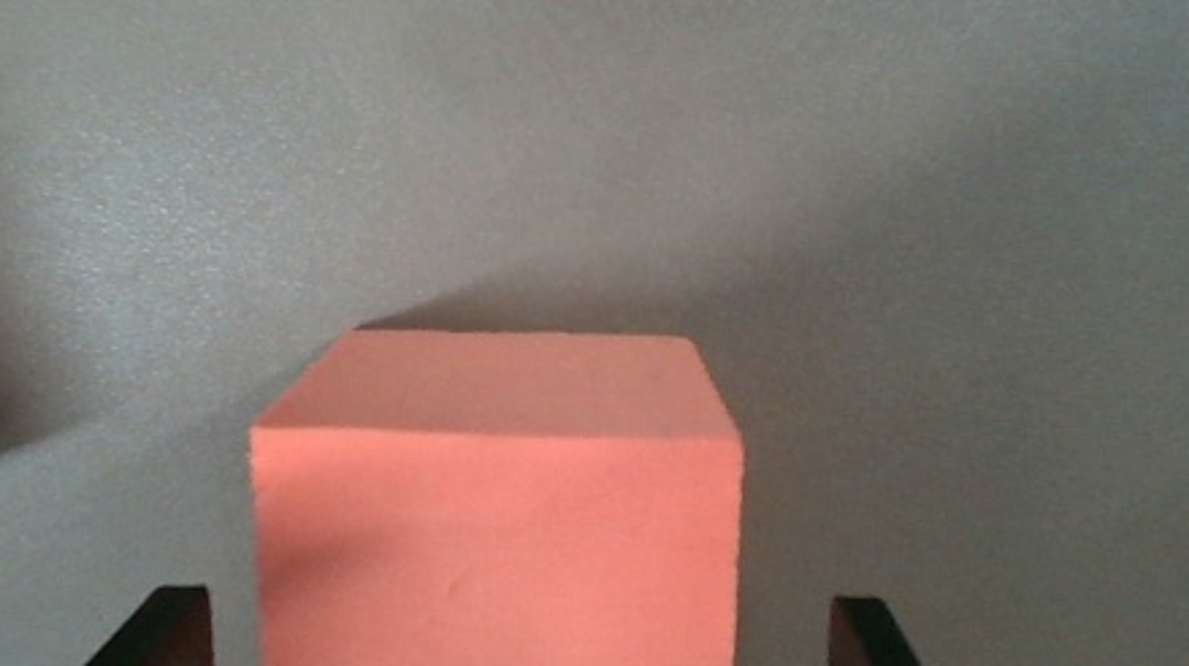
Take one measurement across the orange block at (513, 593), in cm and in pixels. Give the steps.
Actual size: about 6.1 cm
Edge pixels: (262, 587), (733, 599)
Size in the image = sqrt((733 - 262)^2 + (599 - 587)^2) = 471 px
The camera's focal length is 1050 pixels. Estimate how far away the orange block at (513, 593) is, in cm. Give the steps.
Distance from the camera = focal length * actual size / size in the image = 1050 * 6.1 / 471 = 13.6 cm
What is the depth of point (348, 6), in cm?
18.2
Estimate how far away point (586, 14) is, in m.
0.183
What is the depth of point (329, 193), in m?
0.187
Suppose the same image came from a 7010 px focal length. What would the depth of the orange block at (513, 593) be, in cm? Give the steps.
Distance from the camera = focal length * actual size / size in the image = 7010 * 6.1 / 471 = 90.8 cm
